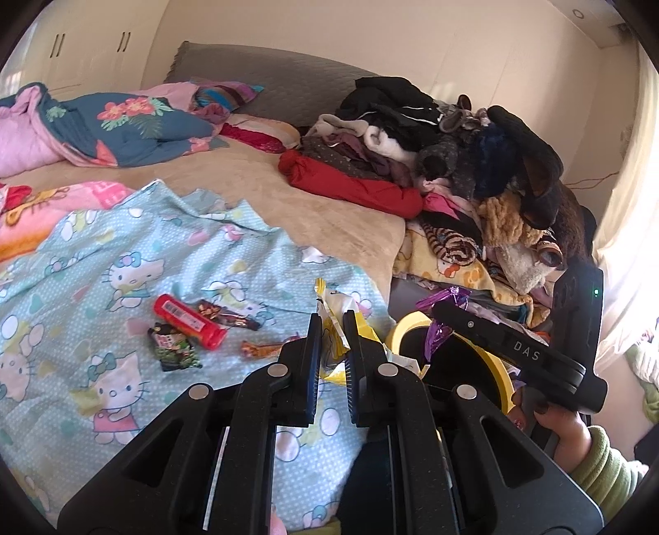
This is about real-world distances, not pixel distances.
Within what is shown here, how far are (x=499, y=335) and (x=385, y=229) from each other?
641mm

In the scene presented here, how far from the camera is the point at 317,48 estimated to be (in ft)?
4.289

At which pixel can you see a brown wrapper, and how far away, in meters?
(226, 315), 0.295 meters

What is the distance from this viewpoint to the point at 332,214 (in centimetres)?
71.8

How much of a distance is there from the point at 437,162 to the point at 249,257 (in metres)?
0.759

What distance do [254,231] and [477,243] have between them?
801 mm

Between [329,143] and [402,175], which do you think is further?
[402,175]

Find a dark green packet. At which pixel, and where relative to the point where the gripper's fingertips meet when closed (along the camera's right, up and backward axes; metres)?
(173, 345), offset (-0.171, -0.058, -0.099)

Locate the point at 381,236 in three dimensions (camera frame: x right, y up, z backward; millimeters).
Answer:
(149, 74, -710)

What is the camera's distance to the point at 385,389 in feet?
0.233

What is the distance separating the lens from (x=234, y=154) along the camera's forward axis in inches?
36.43

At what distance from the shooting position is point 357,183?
0.850 meters

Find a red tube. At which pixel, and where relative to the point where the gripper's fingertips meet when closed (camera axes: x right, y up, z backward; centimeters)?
(190, 321), offset (-15.5, -3.2, -11.8)

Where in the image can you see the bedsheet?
(103,263)

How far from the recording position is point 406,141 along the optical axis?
0.891 m

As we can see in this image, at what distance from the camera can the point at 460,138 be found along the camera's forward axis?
87.6 cm

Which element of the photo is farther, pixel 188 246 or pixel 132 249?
pixel 188 246

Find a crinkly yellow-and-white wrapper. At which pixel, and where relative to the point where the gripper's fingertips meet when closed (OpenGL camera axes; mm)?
(331,312), offset (1, 11, 15)

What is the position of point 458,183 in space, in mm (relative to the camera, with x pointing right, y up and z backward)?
(470, 285, -807)

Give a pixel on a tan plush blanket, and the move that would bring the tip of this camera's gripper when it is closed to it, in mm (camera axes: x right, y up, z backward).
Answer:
(328, 226), offset (-1, 126, -520)

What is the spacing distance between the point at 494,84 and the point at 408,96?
0.858 m

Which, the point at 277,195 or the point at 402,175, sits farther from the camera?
the point at 402,175

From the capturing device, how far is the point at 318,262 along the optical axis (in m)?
0.448
